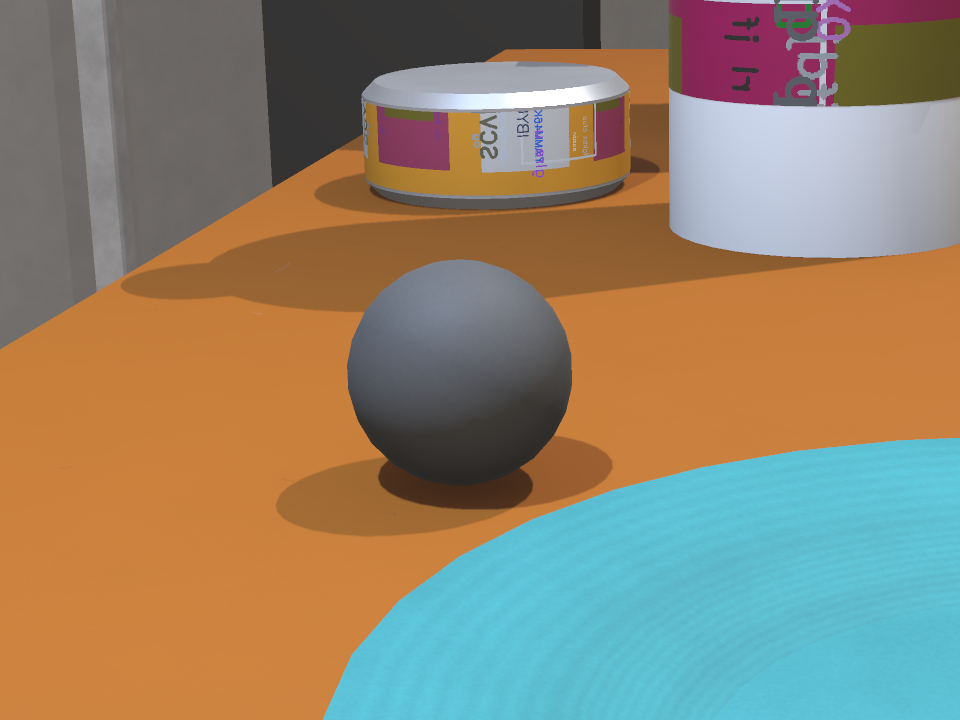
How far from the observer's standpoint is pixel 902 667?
256 millimetres

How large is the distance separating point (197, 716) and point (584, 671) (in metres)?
0.053

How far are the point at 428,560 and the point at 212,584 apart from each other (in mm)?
35

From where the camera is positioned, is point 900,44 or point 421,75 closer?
point 900,44

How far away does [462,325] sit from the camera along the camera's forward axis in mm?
323

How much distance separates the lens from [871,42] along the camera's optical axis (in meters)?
0.492

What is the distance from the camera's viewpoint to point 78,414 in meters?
0.391

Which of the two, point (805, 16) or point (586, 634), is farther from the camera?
point (805, 16)

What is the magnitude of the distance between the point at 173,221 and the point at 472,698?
9.594ft

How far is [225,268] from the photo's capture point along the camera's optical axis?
516mm

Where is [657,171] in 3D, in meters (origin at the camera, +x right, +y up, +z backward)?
(0.059, 0.062, -0.637)

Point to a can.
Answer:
(496, 134)

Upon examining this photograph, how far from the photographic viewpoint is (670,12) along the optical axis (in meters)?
0.531

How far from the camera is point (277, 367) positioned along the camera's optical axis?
421mm

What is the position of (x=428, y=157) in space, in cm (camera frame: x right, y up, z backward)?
(-1.6, 6.1, -58.0)

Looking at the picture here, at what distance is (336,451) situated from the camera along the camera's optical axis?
36.4cm

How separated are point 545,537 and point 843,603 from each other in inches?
1.71
